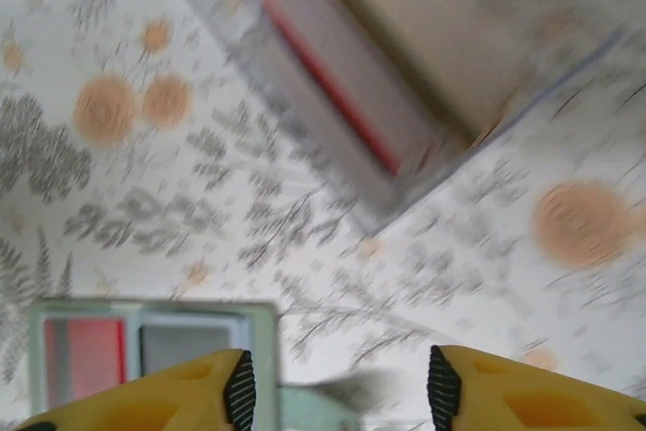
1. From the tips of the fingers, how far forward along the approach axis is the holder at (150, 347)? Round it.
approx. 0.13 m
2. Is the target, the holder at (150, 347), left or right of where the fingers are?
left
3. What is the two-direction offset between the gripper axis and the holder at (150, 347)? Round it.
left: 0.10 m / down: 0.11 m
